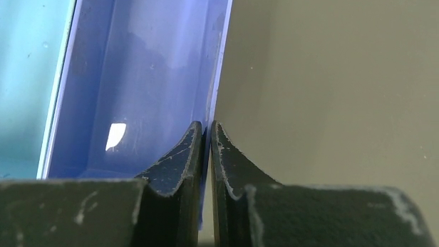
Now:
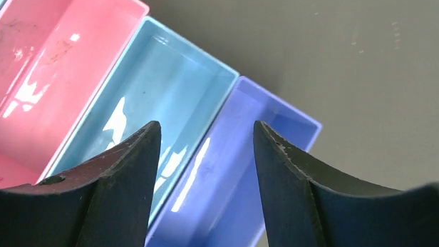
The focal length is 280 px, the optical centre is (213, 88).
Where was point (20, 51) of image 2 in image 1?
hidden
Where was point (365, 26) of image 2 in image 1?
out of view
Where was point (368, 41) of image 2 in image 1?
out of view
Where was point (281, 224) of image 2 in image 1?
on the gripper
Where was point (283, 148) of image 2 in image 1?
on the gripper
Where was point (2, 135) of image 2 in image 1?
out of view
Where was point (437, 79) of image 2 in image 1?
out of view
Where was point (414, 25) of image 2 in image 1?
out of view
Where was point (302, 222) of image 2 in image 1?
on the gripper
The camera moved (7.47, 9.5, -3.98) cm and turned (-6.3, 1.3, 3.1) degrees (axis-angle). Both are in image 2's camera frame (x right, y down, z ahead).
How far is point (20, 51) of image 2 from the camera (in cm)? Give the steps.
In image 1: hidden, so can't triangulate
Estimated depth ≈ 22.0 cm
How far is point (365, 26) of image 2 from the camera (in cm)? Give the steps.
In image 1: out of view, so can't triangulate
Estimated depth ≈ 29.2 cm
